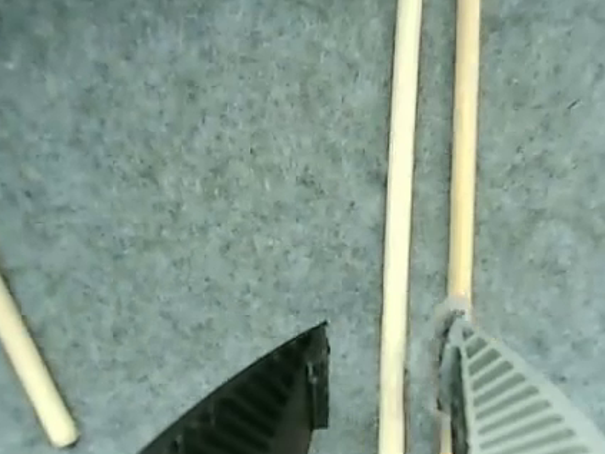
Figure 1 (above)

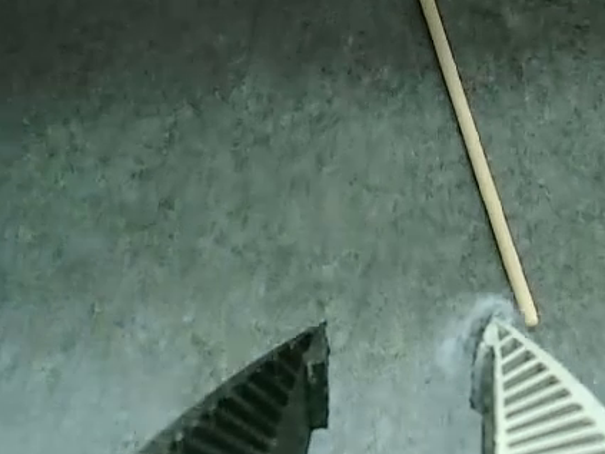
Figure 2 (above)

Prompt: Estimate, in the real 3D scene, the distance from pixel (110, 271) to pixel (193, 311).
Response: About 3.8 cm.

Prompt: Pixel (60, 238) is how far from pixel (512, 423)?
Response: About 21.7 cm.

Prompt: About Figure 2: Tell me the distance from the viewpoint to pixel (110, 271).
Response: About 26.3 cm.

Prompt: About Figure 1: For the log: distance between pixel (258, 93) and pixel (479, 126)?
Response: About 5.2 cm.

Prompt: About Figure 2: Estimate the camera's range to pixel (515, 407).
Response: About 10.0 cm.

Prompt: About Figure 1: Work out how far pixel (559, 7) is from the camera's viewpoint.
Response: About 14.7 cm.

